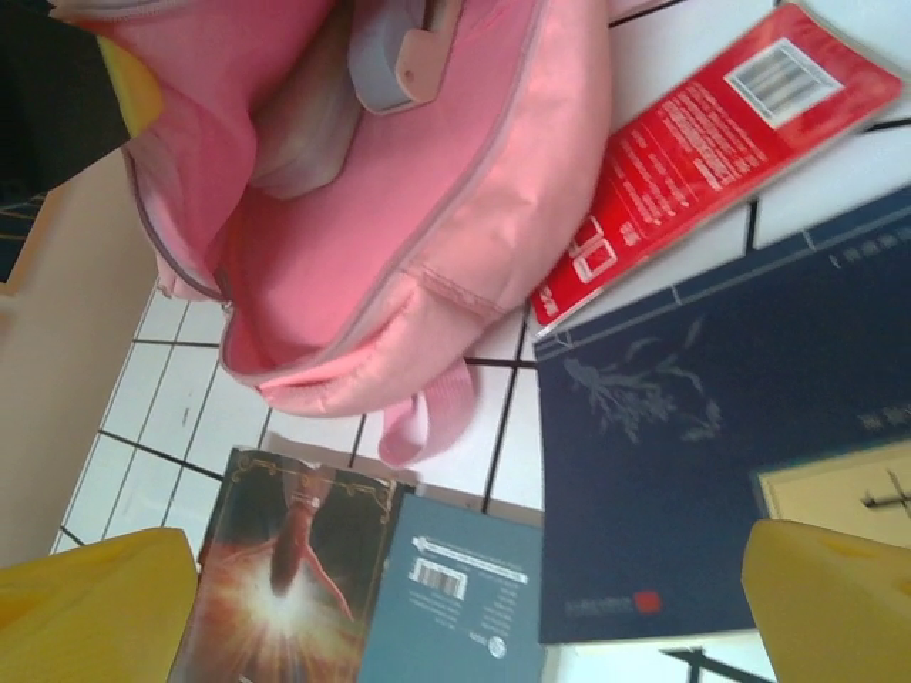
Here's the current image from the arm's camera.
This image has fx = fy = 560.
After going 6 centimeters forward, am I still short of the book at column 766, row 363? yes
After going 40 centimeters forward, am I still short of the bag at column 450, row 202? no
In the wrist cam view, is the bag up or down from where the gripper points, and by how much? 1.8 centimeters up
gripper has to go left to reach the book at column 766, row 363? no
